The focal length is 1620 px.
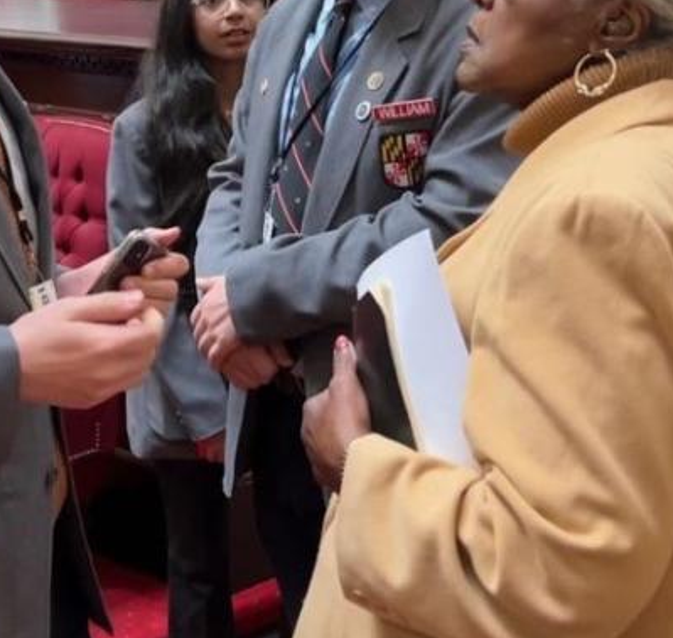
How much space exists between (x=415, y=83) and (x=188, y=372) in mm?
742

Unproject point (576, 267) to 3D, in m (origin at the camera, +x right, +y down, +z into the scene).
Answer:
(0.18, -0.04, 1.24)

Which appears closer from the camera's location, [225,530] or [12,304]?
[12,304]

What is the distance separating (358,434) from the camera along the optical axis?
147 cm

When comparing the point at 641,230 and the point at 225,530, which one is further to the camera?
the point at 225,530

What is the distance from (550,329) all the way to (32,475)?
50cm

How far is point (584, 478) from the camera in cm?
124

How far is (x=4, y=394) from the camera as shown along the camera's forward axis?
1310mm

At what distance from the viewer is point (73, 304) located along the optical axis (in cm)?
136

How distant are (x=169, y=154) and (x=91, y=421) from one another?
0.88 m

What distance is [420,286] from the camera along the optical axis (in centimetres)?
140

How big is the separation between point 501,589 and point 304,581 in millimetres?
1198

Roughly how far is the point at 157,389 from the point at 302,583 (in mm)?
409

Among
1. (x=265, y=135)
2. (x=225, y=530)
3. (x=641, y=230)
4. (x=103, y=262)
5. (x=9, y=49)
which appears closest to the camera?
(x=641, y=230)

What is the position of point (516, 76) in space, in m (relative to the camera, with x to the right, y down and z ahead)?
(0.16, -0.21, 1.42)

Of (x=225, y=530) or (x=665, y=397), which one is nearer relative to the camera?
(x=665, y=397)

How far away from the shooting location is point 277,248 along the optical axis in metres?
2.12

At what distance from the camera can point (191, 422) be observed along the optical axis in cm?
261

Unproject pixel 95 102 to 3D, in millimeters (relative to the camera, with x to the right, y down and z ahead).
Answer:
(-723, -650, 4787)

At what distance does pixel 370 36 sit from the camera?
2.16 meters

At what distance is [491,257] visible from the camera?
1.36 m

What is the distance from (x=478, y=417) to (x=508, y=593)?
14 centimetres

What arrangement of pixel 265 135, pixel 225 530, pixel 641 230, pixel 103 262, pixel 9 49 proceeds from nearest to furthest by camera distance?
pixel 641 230, pixel 103 262, pixel 265 135, pixel 225 530, pixel 9 49
